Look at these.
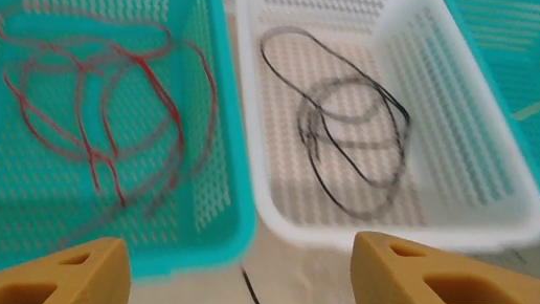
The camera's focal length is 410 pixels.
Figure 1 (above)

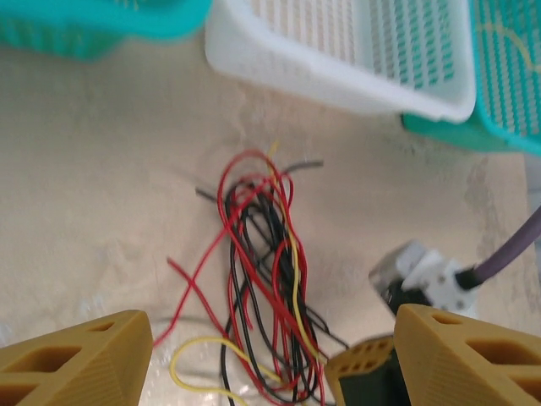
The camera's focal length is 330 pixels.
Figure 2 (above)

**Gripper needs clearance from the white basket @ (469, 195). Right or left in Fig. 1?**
Left

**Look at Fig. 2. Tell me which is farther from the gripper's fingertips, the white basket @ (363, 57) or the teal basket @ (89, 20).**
The white basket

